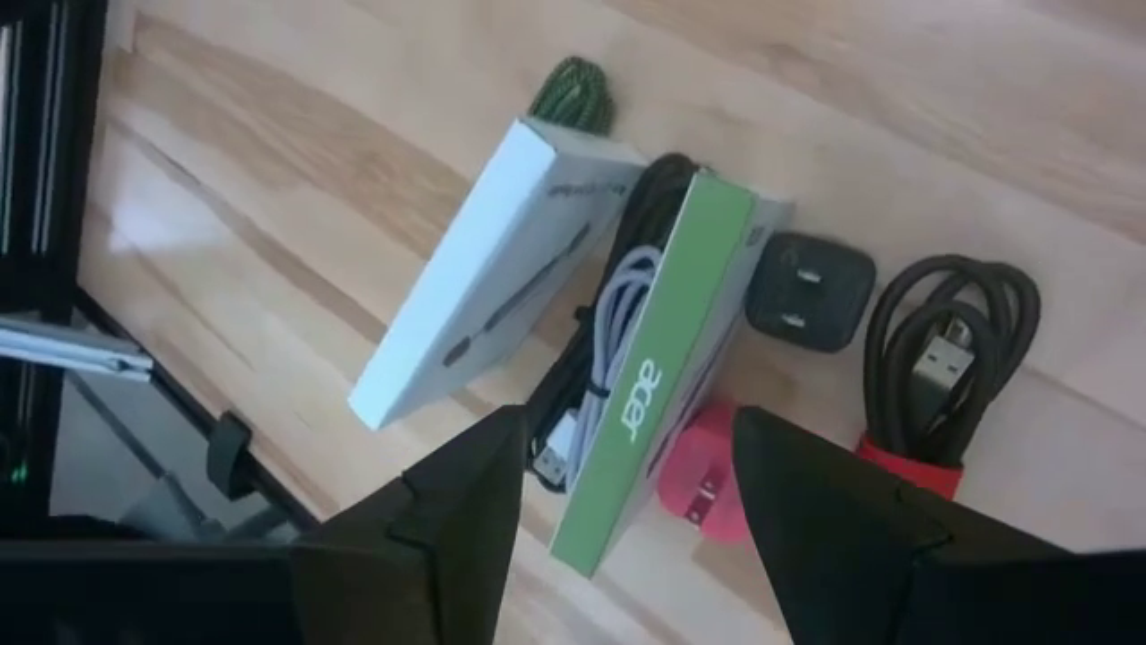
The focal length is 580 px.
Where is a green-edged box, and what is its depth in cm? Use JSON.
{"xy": [667, 368], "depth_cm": 14.6}
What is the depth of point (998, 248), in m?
0.18
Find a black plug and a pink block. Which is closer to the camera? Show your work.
Black plug: at (810, 287), depth ≈ 16.8 cm
Pink block: at (704, 488), depth ≈ 18.8 cm
Comparison: 16.8 < 18.8
Closer: black plug
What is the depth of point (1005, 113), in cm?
17.5
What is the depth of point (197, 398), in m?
0.40
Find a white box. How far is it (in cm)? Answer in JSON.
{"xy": [470, 278], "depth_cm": 17.3}
